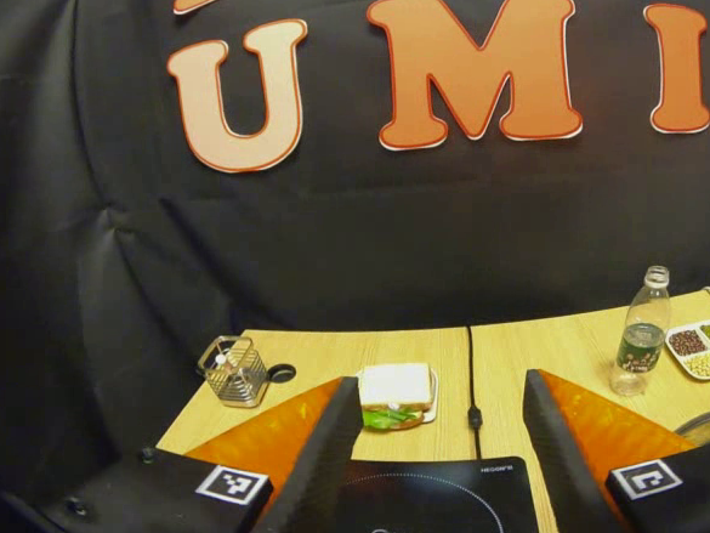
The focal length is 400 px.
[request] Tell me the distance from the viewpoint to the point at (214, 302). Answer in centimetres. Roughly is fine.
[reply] It's roughly 86 cm from the lens.
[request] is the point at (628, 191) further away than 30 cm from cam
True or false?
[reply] true
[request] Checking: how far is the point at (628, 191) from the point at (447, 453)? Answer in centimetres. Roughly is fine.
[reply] Around 56 cm, point to point.
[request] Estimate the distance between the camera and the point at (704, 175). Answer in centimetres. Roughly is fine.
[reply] It's 48 cm away.
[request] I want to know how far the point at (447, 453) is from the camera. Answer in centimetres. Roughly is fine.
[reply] Looks like 43 cm.
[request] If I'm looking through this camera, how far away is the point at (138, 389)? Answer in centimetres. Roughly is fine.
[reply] Maybe 73 cm.
